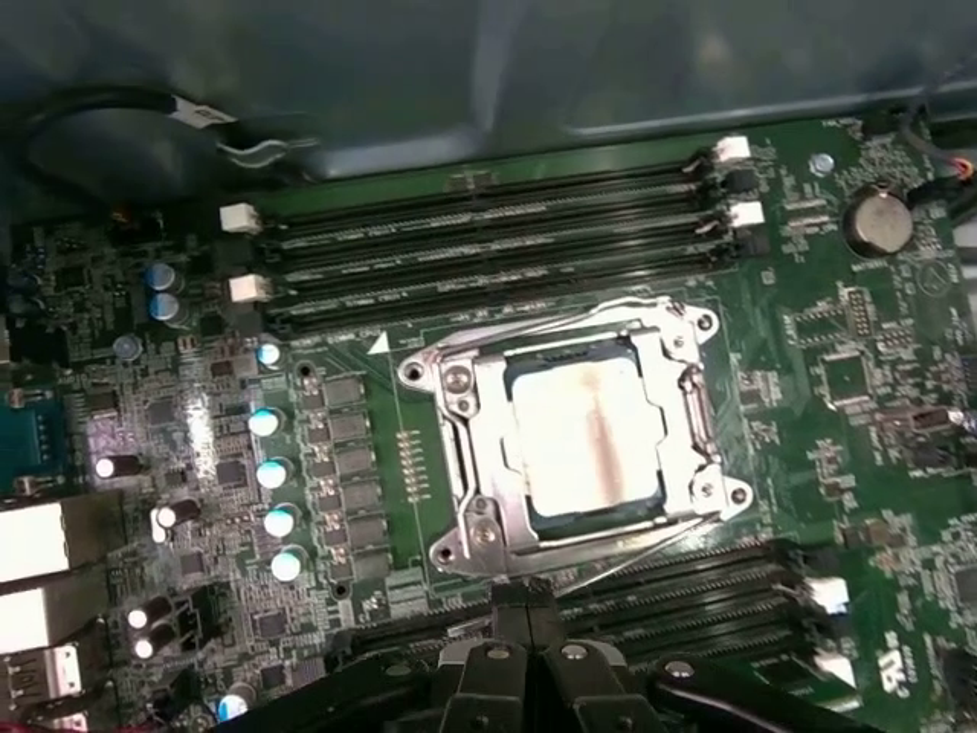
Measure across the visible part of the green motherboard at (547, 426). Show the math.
Actual size ≈ 27.1 cm
Edge pixels: (69, 426), (960, 426)
Size in pixels = 960 − 69 = 891 px
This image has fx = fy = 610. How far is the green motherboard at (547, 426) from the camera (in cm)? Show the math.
Depth = focal length × actual size / size in pixels = 610 × 27.1 / 891 = 18.6 cm
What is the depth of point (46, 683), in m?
0.155
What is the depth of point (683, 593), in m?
0.185
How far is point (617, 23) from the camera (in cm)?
13.6
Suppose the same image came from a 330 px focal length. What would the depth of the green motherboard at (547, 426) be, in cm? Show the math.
Depth = focal length × actual size / size in pixels = 330 × 27.1 / 891 = 10.0 cm
